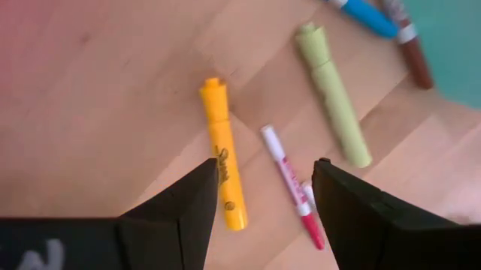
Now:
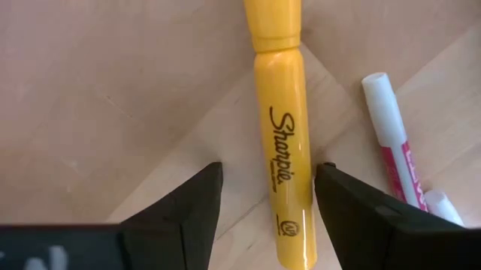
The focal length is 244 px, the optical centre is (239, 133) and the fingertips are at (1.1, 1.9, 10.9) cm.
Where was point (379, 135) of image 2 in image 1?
[272, 155]
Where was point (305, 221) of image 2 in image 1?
[239, 201]
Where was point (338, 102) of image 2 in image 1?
[251, 139]
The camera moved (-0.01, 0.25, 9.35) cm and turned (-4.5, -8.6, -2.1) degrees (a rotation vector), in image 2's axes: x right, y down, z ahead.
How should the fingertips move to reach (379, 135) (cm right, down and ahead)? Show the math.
Match in image 1: (272, 155)
Lens distortion: small
Corrected for the turn = (272, 155) rotated by (4.5, 8.6, 2.1) degrees = (310, 138)
Parallax in x = 310 − 379 = -69 px
Pixels from centre = 310 − 239 = 71 px
Depth = (focal length × move right − pixels from centre × move ahead) / parallax = (244 × (-0.01) − 71 × 9.35) / (-69) = (-2.44 − 663.85) / (-69) = -666.29 / (-69) = 9.7 cm
Right of the camera = (x − centre x) × depth / focal length = (379 − 239) × 9.7 / 244 = 5.6 cm
Down from the camera = (y − centre y) × depth / focal length = (135 − 133) × 9.7 / 244 = 0.1 cm
From the fingertips = (right, down, depth) − fingertips = (5.6, 0.1, 9.7) − (1.1, 1.9, 10.9) = (4.5, -1.8, -1.2) cm
Between the fingers? no
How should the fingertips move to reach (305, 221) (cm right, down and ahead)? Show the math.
Match in image 1: (239, 201)
Lens distortion: small
Corrected for the turn = (239, 201) rotated by (4.5, 8.6, 2.1) degrees = (273, 182)
Parallax in y = 182 − 221 = -39 px
Pixels from centre = 182 − 133 = 49 px
Depth = (focal length × move down − pixels from centre × move ahead) / parallax = (244 × 0.25 − 49 × 9.35) / (-39) = (61 − 458.15) / (-39) = -397.15 / (-39) = 10.2 cm
Right of the camera = (x − centre x) × depth / focal length = (305 − 239) × 10.2 / 244 = 2.8 cm
Down from the camera = (y − centre y) × depth / focal length = (221 − 133) × 10.2 / 244 = 3.7 cm
From the fingertips = (right, down, depth) − fingertips = (2.8, 3.7, 10.2) − (1.1, 1.9, 10.9) = (1.7, 1.8, -0.7) cm
Between the fingers? maybe
